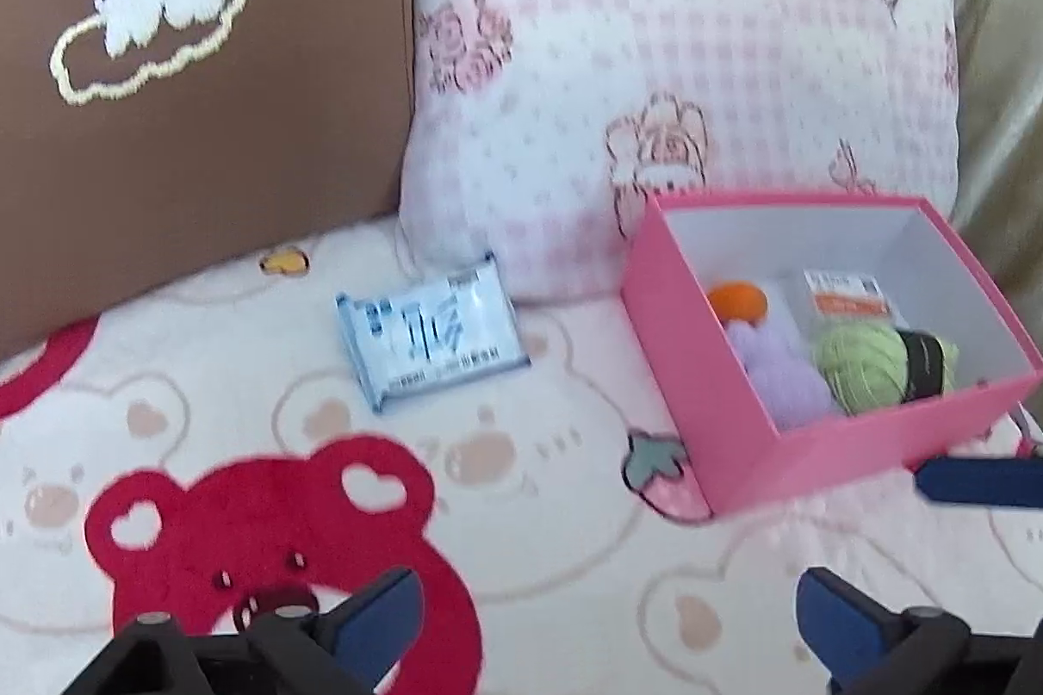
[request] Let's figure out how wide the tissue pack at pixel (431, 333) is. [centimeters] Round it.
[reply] It measures about 7 cm.
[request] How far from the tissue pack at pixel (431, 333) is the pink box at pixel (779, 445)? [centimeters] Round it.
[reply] Roughly 24 cm.
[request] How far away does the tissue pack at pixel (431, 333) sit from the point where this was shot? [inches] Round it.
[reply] Estimated at 17 in.
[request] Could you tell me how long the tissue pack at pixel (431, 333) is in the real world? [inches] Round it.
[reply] Maybe 5 in.
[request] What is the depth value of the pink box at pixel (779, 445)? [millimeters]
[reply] Around 343 mm.
